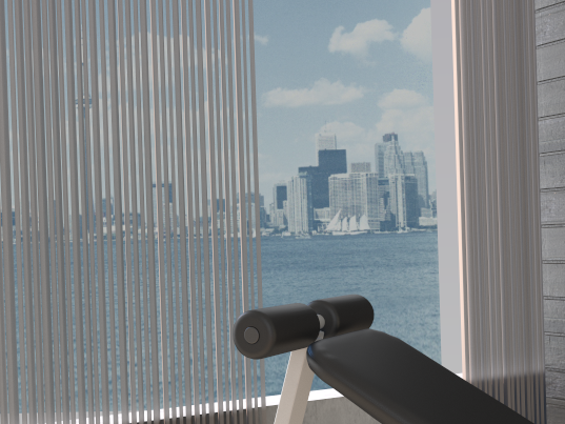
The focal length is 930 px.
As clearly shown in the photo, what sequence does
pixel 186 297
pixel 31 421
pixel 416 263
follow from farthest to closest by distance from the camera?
pixel 416 263, pixel 186 297, pixel 31 421

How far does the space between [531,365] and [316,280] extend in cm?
2863

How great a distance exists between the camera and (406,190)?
32748 millimetres

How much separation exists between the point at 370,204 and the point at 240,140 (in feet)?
97.1

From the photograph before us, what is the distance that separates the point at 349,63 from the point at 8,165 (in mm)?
30526

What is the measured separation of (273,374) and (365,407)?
103 ft

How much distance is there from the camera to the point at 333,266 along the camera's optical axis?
1283 inches

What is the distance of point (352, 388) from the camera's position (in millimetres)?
1489

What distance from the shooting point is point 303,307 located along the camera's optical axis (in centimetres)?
165

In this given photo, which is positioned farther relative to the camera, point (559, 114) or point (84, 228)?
point (559, 114)

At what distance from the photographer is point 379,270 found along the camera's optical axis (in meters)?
32.6

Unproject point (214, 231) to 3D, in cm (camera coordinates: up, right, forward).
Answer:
(-7, -24, 322)

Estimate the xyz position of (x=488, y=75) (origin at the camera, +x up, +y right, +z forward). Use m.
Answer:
(0.56, 0.84, 3.95)

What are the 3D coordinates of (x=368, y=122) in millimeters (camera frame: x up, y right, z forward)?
(3074, 2952, 32786)

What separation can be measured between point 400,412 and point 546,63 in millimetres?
2204

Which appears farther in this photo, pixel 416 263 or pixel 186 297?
pixel 416 263

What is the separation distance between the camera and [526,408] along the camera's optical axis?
13.0 ft

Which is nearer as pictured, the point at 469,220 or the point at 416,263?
the point at 469,220

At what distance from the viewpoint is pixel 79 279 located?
2970 millimetres

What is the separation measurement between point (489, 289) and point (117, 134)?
173 cm

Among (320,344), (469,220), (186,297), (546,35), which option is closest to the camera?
(320,344)

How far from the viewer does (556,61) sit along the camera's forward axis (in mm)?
3331

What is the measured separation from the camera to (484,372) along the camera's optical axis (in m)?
3.84
